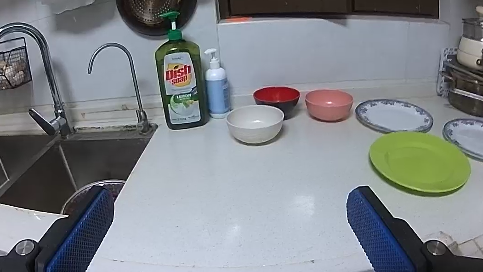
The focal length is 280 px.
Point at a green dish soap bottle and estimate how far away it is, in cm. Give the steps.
Position in the image: (178, 57)
Edge pixels: (171, 11), (188, 127)
Size in the image = sqrt((188 - 171)^2 + (127 - 11)^2) = 117 px
Physical size: about 28.7 cm
Depth = focal length * physical size / size in the image = 280 * 28.7 / 117 = 68.7 cm
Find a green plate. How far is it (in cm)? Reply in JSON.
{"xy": [423, 163], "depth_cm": 44.4}
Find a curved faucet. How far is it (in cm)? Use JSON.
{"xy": [58, 124], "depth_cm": 69.9}
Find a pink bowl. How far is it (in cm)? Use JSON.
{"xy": [324, 109], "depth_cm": 63.8}
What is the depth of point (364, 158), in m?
0.498
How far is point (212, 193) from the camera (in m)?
0.453
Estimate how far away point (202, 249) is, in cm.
33.8
